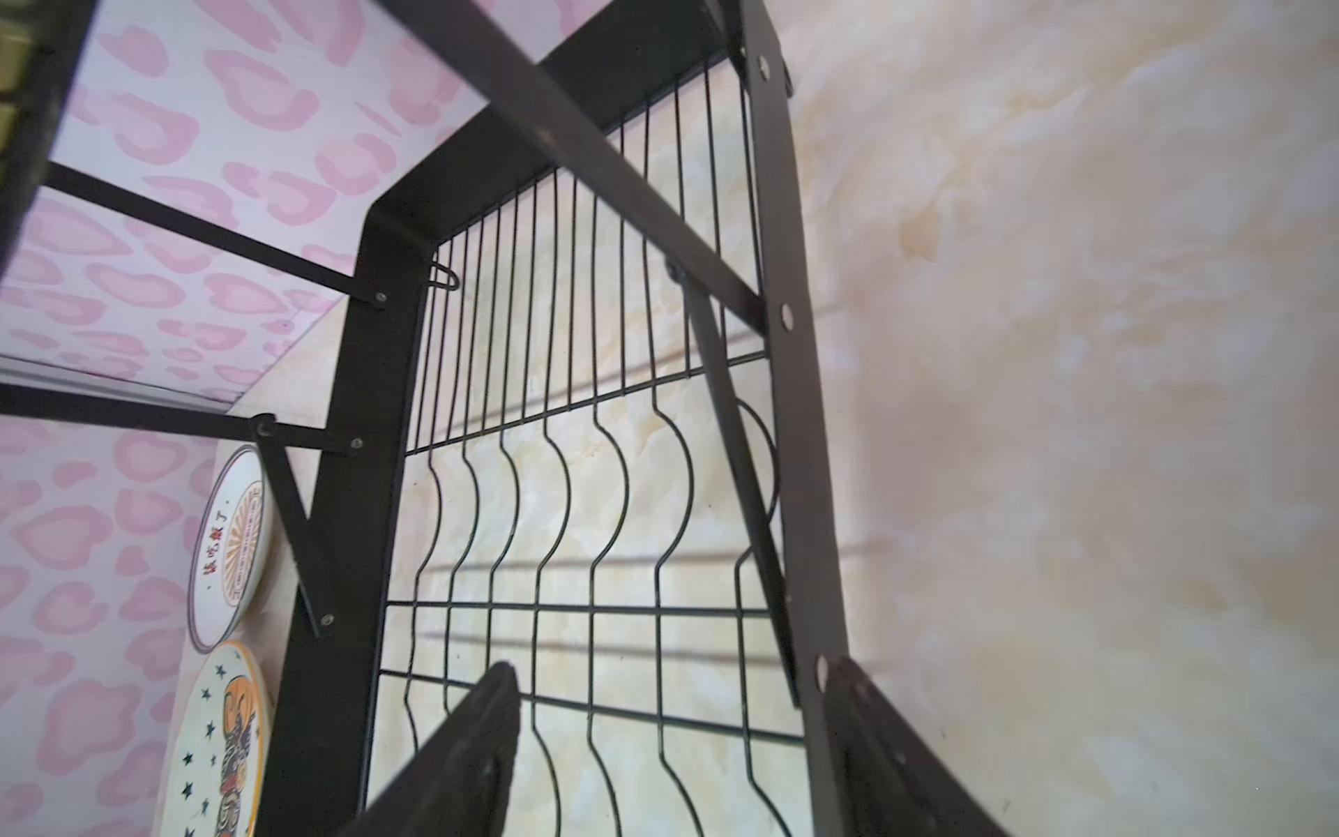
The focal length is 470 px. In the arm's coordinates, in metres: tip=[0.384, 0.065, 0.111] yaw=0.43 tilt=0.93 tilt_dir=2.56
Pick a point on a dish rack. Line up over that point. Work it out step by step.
Dish rack: pixel (579, 396)
Spot straight below the gripper: (817, 631)
Gap right in the image ≈ -0.122 m
Gap up in the image ≈ 0.108 m
Image right, in the arm's axes = (cos(yaw), sin(yaw)) = (cos(0.43), sin(0.43)) = (0.909, 0.417)
Image up, in the arm's axes = (-sin(yaw), cos(yaw)) = (-0.417, 0.909)
Move = gap right × image right + gap up × image up = -0.122 × (0.909, 0.417) + 0.108 × (-0.417, 0.909) = (-0.156, 0.047) m
Goal = tip + move = (0.384, 0.065) + (-0.156, 0.047) = (0.228, 0.112) m
Length of the move = √((-0.156)² + 0.047²) = 0.163 m
Already lined up (within 0.02 m)? 0.163 ≥ 0.02, so no
